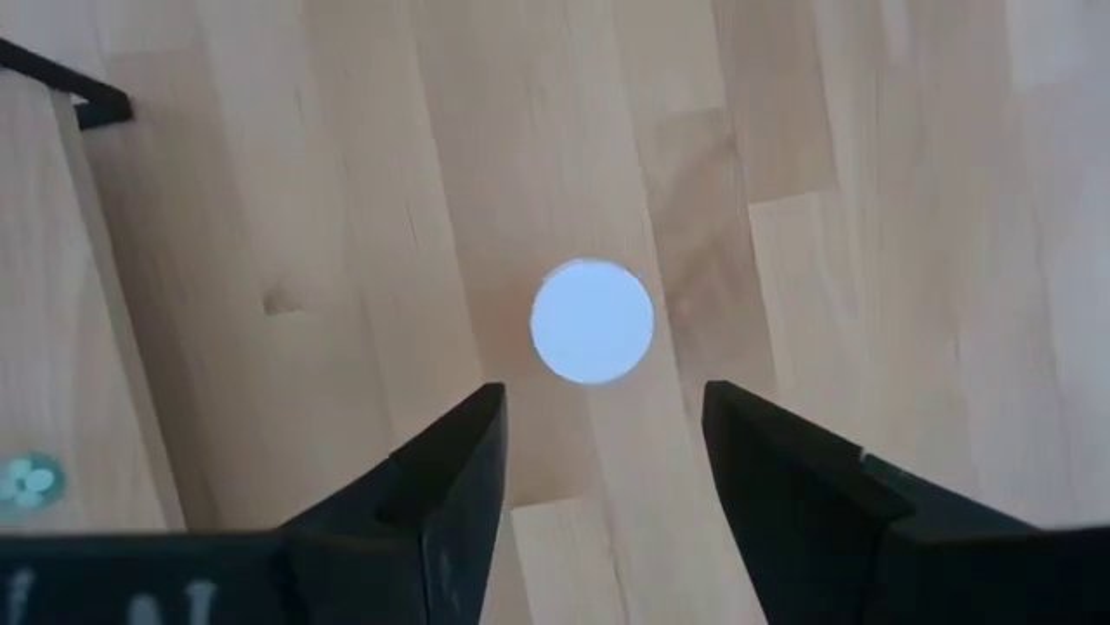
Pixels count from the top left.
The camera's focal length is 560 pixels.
[request] will need to grip the cap, how wide is it
(in mm)
[reply] 45 mm
